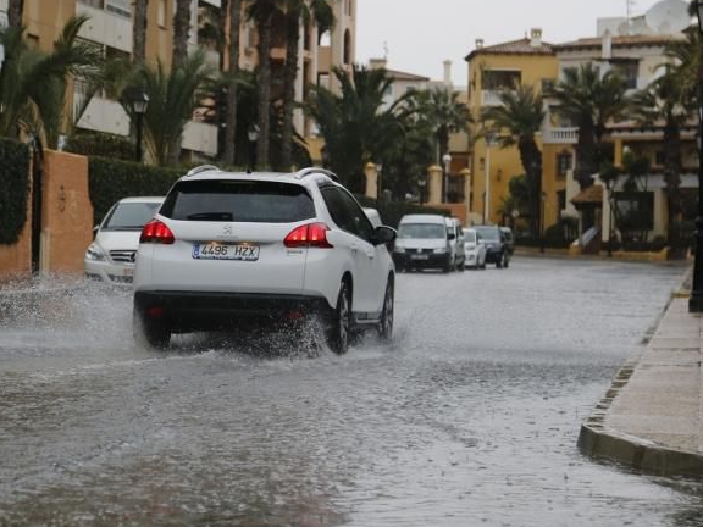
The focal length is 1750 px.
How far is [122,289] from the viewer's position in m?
28.3

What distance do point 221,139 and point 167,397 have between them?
64986 millimetres

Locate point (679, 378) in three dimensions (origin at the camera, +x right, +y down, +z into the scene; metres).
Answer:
(2.70, 0.95, 14.50)

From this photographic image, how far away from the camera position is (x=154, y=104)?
45.1 metres

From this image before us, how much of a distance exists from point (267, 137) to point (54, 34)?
48.5 ft

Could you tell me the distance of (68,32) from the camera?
1433 inches

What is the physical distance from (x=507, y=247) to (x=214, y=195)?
5321cm

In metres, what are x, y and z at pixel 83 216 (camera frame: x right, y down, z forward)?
(-5.90, -1.03, 38.43)

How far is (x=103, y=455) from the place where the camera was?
9.28 meters

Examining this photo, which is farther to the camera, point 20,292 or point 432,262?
point 432,262

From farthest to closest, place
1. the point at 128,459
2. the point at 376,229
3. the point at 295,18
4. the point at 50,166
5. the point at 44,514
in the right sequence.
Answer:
the point at 295,18 → the point at 50,166 → the point at 376,229 → the point at 128,459 → the point at 44,514

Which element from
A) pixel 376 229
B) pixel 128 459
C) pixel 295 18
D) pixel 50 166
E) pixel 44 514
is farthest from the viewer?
pixel 295 18

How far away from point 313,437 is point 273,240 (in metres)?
5.57

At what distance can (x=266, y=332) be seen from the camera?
16262 mm

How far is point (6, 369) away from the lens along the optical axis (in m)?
14.2

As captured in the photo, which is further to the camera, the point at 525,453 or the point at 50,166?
the point at 50,166

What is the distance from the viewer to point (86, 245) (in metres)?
39.1

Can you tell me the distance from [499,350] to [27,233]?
18.9m

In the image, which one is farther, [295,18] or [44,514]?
[295,18]

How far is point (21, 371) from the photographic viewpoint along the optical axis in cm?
1395

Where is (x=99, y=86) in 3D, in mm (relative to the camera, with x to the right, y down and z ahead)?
(-5504, -3877, 38016)

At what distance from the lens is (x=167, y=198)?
53.8 ft

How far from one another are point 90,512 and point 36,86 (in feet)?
95.1
